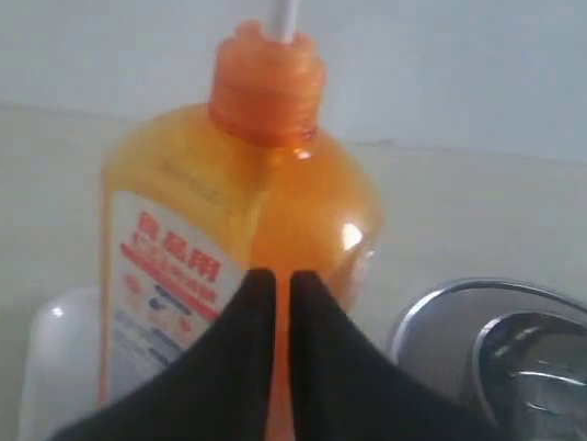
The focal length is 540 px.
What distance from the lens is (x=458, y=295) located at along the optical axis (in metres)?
0.35

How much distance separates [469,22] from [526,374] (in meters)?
0.35

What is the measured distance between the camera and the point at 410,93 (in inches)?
22.98

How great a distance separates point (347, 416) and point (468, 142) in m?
0.62

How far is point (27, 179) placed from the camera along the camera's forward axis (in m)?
0.47

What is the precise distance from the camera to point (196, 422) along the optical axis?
0.197 ft

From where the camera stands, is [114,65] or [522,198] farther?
[522,198]

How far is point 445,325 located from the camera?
1.127 feet

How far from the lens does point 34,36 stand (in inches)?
19.07

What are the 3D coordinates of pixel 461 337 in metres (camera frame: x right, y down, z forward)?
(0.104, 0.072, 0.343)

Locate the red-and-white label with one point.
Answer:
[163, 286]

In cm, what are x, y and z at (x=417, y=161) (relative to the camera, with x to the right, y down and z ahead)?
(14.5, -6.8, 62.7)

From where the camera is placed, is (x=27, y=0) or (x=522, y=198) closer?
(x=27, y=0)

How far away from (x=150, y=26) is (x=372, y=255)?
0.960ft

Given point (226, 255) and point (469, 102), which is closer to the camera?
point (226, 255)

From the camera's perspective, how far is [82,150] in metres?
0.51

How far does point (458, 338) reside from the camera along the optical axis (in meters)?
0.34

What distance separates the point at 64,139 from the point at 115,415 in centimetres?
50.9
